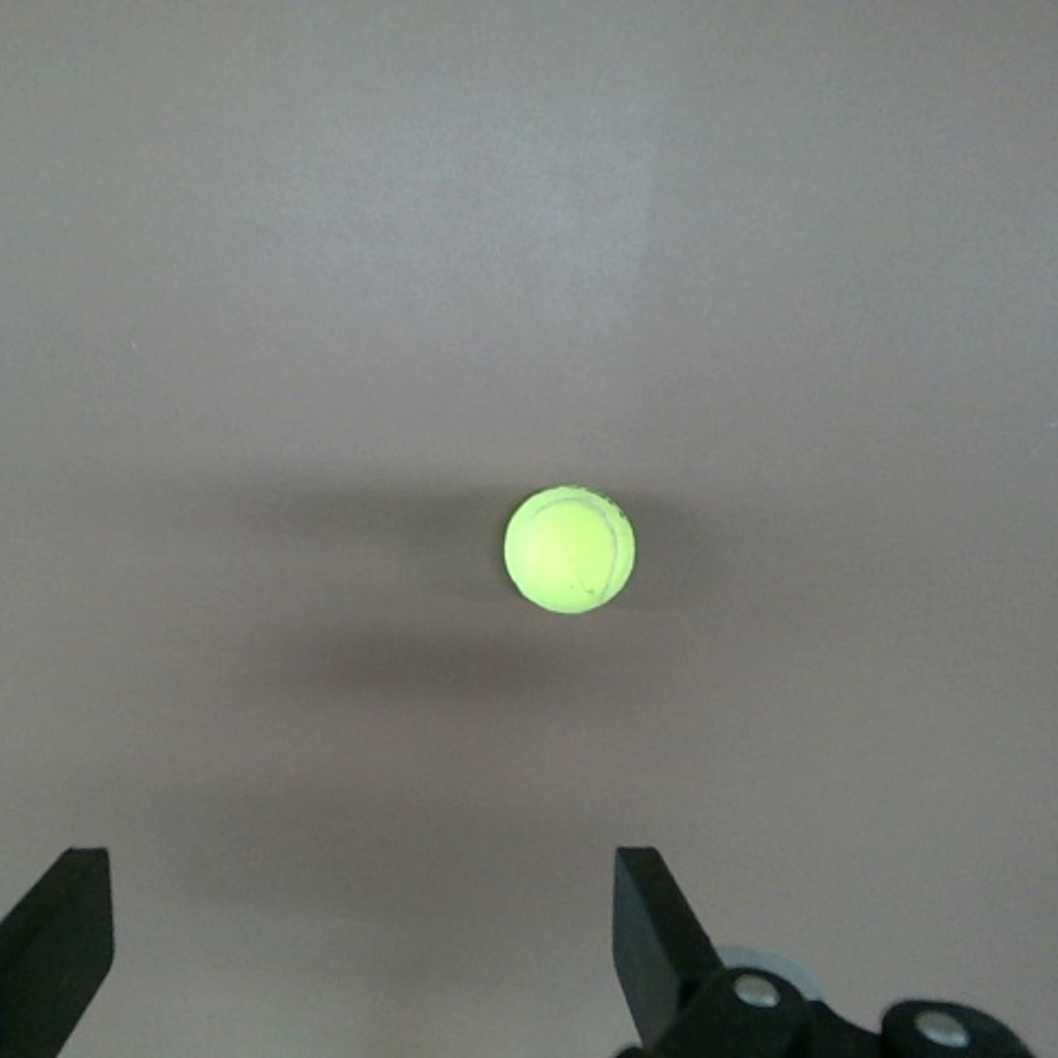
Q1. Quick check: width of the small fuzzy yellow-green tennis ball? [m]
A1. 0.063 meters

